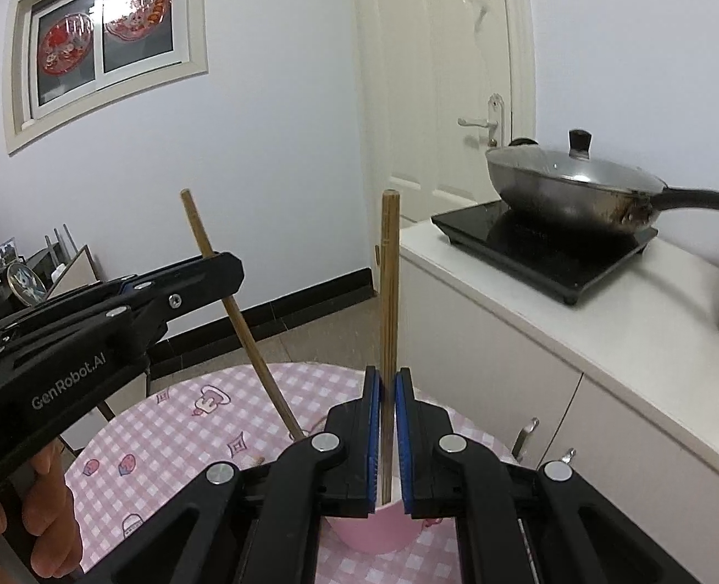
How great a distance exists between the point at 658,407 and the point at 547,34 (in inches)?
32.57

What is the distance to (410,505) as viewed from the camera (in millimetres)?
66

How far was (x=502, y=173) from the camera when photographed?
45.2 centimetres

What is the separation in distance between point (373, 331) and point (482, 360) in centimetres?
118.2

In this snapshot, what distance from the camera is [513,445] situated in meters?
0.431

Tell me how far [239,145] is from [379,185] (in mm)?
673

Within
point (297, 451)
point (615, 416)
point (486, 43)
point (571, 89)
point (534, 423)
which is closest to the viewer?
point (297, 451)

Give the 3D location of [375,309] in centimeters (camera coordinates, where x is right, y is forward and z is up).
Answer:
(8.1, 177.7, -8.9)

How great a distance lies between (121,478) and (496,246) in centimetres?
56.4

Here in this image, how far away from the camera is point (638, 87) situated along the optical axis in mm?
420

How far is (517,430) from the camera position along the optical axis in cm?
41.4

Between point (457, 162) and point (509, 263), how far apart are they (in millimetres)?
744

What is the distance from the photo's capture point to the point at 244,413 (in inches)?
14.36

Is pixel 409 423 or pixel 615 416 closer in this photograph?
pixel 409 423

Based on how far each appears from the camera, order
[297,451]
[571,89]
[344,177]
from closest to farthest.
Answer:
[297,451], [571,89], [344,177]

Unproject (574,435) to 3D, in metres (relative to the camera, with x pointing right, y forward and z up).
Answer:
(0.251, 0.316, -0.171)

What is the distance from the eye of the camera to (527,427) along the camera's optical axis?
0.386 meters

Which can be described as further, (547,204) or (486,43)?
(486,43)

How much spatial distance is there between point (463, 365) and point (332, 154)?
1.328 metres

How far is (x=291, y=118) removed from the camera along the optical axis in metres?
1.372

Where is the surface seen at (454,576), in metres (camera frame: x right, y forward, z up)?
(0.069, 0.188, -0.222)

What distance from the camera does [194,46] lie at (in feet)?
3.401
